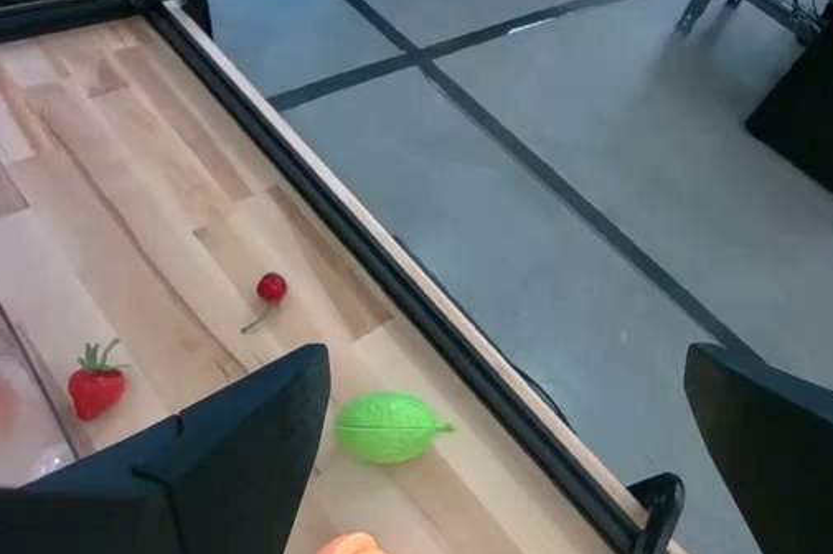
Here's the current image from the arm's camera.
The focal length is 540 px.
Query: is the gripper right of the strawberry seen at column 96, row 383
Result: Yep.
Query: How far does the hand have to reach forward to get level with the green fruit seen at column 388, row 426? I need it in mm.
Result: 207 mm more.
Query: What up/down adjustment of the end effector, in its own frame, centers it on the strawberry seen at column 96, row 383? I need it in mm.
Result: Go 131 mm down.
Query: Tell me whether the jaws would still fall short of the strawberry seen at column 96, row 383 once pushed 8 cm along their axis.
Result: Yep.
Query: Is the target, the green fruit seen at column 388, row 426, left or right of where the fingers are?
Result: Easy: left.
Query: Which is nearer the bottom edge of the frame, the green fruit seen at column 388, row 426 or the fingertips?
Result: The green fruit seen at column 388, row 426 is closer to the bottom edge than the fingertips.
